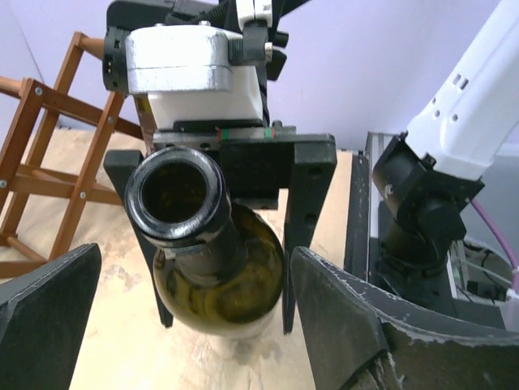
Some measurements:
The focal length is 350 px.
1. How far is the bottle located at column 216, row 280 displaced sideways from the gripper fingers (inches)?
right: 0.4
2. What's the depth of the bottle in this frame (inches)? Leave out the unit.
6.4
